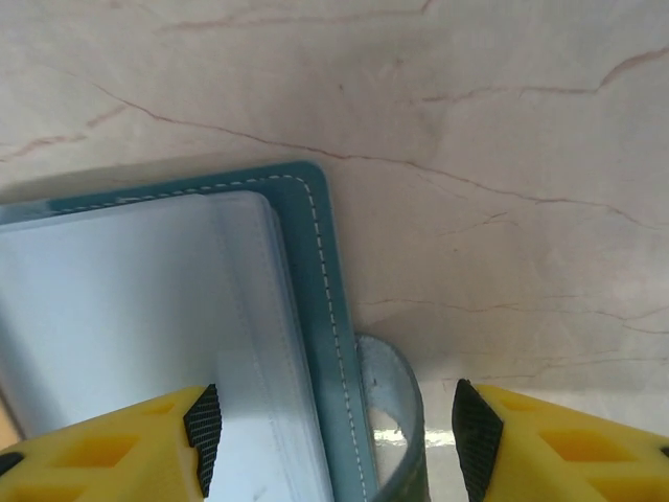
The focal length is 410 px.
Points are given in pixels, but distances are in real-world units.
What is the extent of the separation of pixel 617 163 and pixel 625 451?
5.1cm

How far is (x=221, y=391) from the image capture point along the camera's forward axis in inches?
4.04

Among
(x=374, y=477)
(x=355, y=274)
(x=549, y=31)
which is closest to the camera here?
(x=549, y=31)

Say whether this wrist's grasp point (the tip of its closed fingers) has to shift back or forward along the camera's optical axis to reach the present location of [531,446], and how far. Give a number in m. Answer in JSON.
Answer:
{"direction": "back", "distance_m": 0.030}

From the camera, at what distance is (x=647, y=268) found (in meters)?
0.085

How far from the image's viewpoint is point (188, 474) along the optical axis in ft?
0.248

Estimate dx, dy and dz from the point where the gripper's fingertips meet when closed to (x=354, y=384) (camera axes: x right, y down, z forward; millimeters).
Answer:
(5, -3, 7)

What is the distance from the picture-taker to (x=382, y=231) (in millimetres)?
87

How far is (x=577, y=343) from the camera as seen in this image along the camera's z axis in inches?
3.66

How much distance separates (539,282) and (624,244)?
1.8 cm

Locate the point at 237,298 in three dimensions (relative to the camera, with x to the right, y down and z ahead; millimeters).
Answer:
(-21, 10, 93)

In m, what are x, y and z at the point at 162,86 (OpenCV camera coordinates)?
(-0.033, -0.033, 0.080)

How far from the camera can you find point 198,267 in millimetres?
92

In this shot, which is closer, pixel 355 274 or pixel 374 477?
pixel 355 274

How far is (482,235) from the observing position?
86 mm

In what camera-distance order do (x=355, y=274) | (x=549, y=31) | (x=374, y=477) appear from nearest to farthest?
(x=549, y=31), (x=355, y=274), (x=374, y=477)

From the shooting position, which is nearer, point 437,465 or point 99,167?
point 99,167

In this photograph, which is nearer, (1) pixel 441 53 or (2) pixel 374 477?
(1) pixel 441 53

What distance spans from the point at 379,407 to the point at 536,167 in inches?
2.61

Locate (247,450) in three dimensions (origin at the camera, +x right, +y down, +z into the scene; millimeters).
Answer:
(-22, 53, 109)

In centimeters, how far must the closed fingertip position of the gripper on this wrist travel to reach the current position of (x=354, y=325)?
1.9

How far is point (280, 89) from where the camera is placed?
7.8cm

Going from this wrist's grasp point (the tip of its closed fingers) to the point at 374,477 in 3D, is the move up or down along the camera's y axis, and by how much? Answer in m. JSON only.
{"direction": "down", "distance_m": 0.026}

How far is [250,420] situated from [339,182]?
0.215 feet

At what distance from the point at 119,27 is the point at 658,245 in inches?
4.51

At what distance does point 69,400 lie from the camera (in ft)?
0.350

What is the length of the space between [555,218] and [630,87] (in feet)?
0.086
